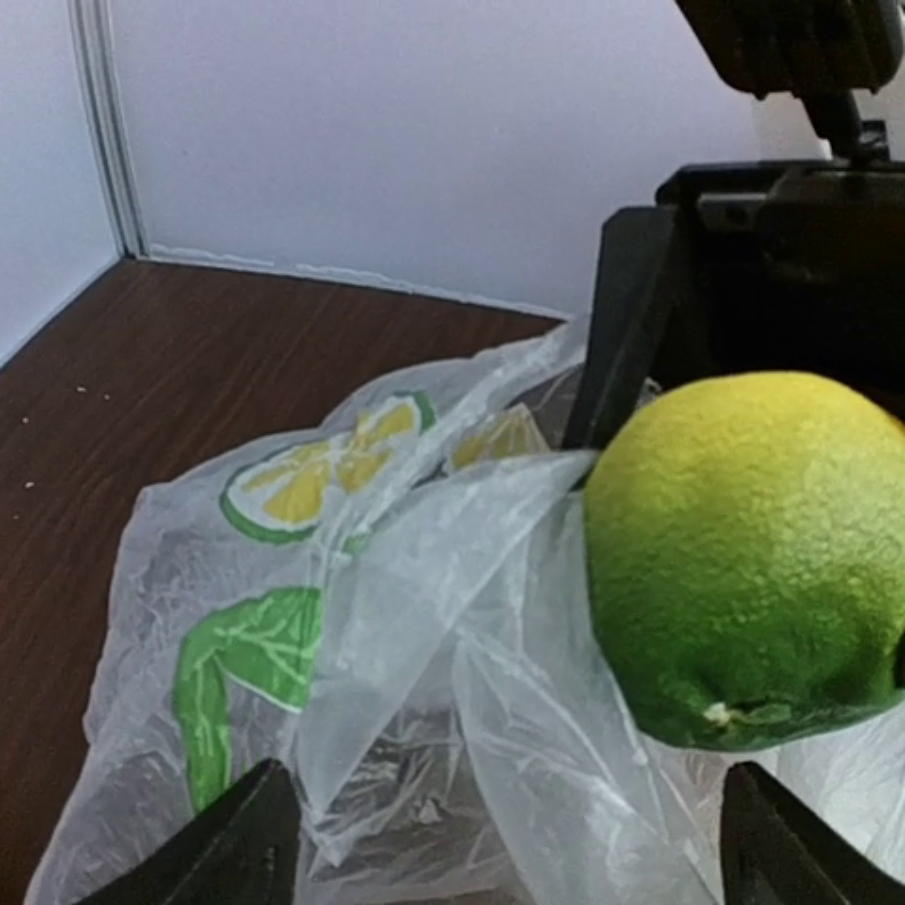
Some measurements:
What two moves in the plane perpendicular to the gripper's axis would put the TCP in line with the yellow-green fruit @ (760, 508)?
3 cm to the right and 5 cm up

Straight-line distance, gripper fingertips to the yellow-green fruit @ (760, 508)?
6 cm

